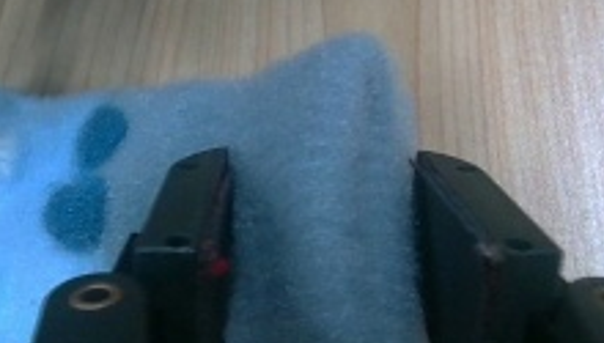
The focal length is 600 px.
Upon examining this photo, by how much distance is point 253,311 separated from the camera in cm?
8.8

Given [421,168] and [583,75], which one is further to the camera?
[583,75]

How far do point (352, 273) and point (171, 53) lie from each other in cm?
8.8

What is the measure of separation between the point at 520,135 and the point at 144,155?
2.81 inches

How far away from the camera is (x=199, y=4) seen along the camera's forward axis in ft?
0.505

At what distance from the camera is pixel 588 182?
0.110 meters

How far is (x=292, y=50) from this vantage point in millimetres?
140

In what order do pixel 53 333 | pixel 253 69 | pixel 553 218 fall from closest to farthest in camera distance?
1. pixel 53 333
2. pixel 553 218
3. pixel 253 69

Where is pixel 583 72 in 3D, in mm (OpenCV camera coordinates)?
(54, -19, 118)

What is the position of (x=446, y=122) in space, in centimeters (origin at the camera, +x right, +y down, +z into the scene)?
(2.9, -1.0, 12.2)

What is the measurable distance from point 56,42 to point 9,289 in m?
0.083

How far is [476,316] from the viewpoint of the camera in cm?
7.2

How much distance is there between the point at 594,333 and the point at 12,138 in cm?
12.3

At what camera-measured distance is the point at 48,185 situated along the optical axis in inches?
4.92

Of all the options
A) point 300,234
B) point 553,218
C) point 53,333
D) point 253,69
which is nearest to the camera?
point 53,333

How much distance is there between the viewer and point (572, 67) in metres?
0.119

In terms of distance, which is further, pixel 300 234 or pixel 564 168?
pixel 564 168

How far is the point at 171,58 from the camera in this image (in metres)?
0.150

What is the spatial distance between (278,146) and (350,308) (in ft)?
0.096

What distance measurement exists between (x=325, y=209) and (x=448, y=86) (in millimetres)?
50

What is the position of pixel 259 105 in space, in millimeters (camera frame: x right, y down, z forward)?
(-8, -12, 107)

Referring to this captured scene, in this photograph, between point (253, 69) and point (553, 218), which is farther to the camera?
point (253, 69)

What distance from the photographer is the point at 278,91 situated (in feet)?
0.347
